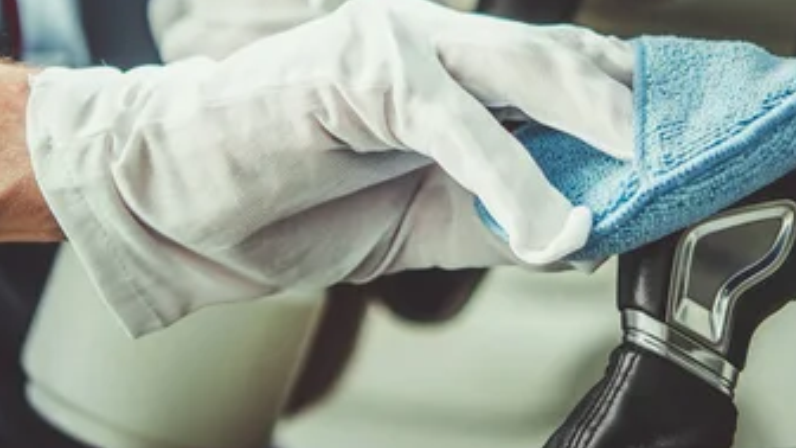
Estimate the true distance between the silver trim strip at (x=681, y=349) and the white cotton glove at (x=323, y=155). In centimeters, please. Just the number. 13.0
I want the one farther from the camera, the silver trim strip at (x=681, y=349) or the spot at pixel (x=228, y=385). spot at pixel (x=228, y=385)
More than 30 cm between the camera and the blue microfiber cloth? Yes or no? yes
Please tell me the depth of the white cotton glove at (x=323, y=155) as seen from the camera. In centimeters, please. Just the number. 67.4
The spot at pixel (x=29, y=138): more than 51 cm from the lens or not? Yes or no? yes
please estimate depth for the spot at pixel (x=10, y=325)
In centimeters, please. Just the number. 100.1
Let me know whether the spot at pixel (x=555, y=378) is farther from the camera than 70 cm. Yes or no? yes
